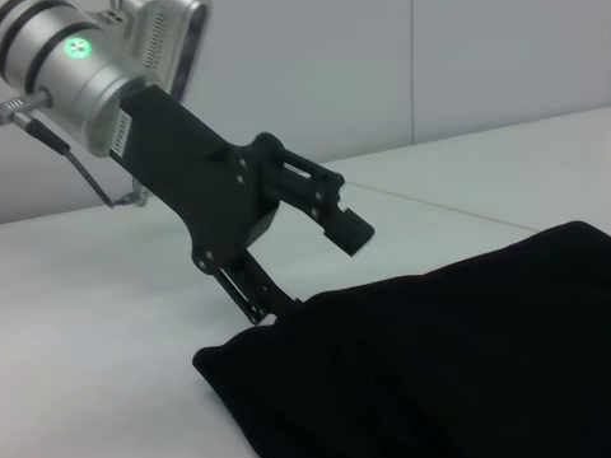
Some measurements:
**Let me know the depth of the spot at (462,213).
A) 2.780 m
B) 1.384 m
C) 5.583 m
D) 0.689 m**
D

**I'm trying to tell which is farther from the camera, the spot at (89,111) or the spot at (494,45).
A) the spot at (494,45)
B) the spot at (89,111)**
A

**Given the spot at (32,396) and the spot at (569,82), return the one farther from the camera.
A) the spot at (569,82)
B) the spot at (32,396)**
A

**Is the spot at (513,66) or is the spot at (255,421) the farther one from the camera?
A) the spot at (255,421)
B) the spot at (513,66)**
B

